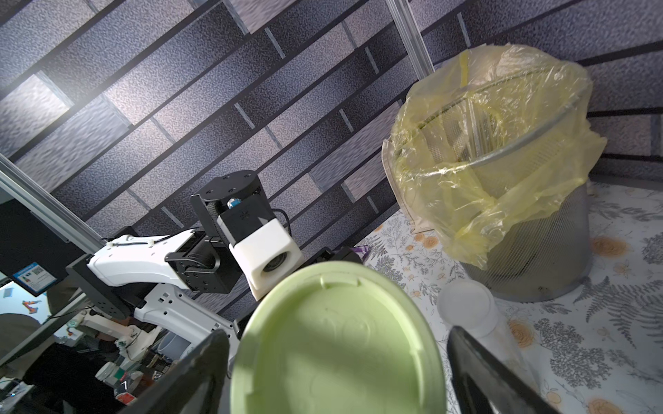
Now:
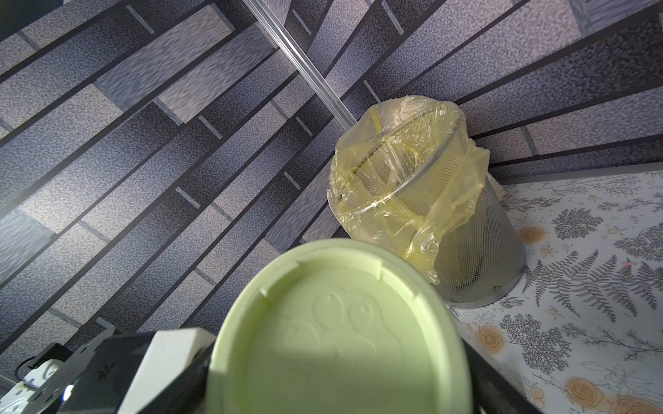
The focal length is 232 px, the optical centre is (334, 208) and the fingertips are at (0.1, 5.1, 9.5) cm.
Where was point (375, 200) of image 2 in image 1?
[444, 168]
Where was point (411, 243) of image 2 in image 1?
[470, 223]
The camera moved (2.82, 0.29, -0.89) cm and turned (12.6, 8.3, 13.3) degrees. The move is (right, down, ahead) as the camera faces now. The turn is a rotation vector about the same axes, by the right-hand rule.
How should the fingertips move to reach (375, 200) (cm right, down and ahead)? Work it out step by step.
Match in image 1: (444, 168)
Lens distortion: small
Without the rotation = (444, 168) rotated by (-12.6, -8.3, -13.3) degrees = (398, 201)
Shift in x = 398 - 375 = 23 px
Pixels from centre = 398 - 334 = 64 px
Depth = (focal length · move right - pixels from centre · move ahead) / shift = (232 · 2.82 - 64 · (-0.89)) / 23 = (654.24 - (-56.96)) / 23 = 711.2 / 23 = 30.9 cm
Right of the camera = (x - centre x) · depth / focal length = (375 - 334) · 30.9 / 232 = 5.5 cm
Down from the camera = (y - centre y) · depth / focal length = (200 - 208) · 30.9 / 232 = -1.1 cm
Offset = (right, down, depth) - fingertips = (5.5, -1.1, 30.9) - (0.1, 5.1, 9.5) = (5.4, -6.2, 21.4) cm
Would the fingertips close on that exact spot? no
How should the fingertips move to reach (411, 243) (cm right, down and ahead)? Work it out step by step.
Match in image 1: (470, 223)
Lens distortion: small
Without the rotation = (470, 223) rotated by (-12.6, -8.3, -13.3) degrees = (436, 245)
Shift in x = 436 - 411 = 25 px
Pixels from centre = 436 - 334 = 102 px
Depth = (focal length · move right - pixels from centre · move ahead) / shift = (232 · 2.82 - 102 · (-0.89)) / 25 = (654.24 - (-90.78)) / 25 = 745.02 / 25 = 29.8 cm
Right of the camera ≈ 9.8 cm
Down from the camera ≈ 4.2 cm
Offset = (right, down, depth) - fingertips = (9.8, 4.2, 29.8) - (0.1, 5.1, 9.5) = (9.7, -0.9, 20.3) cm
Would the fingertips close on that exact spot? no
